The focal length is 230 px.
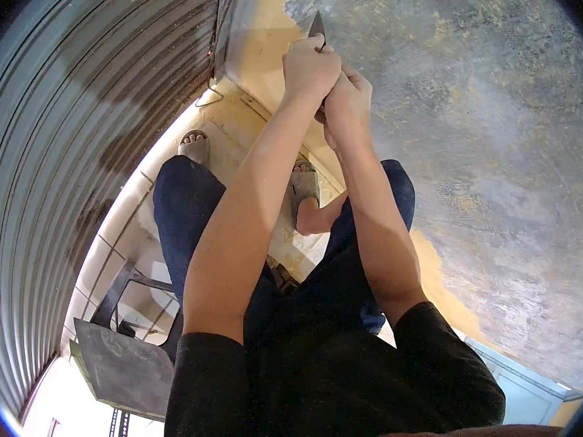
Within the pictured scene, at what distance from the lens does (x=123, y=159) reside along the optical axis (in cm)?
49.9

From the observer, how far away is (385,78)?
1.006 feet

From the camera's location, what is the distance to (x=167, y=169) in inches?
9.44

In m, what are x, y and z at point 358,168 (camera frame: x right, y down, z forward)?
(0.080, -0.060, 0.256)

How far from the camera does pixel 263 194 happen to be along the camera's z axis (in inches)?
8.41

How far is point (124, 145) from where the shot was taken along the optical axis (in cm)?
45.2

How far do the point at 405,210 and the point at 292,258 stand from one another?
0.570m

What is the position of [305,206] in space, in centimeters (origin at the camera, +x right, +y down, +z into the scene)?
(4.7, -3.8, 73.3)

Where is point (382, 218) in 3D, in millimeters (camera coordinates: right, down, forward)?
(118, 0, 276)

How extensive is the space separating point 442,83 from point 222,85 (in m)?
0.697

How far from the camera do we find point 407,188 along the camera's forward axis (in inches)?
13.64

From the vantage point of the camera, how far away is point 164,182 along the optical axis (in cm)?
24.0

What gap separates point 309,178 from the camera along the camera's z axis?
0.758 m

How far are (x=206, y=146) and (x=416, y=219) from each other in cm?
71.8

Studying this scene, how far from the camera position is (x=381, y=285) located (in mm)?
320
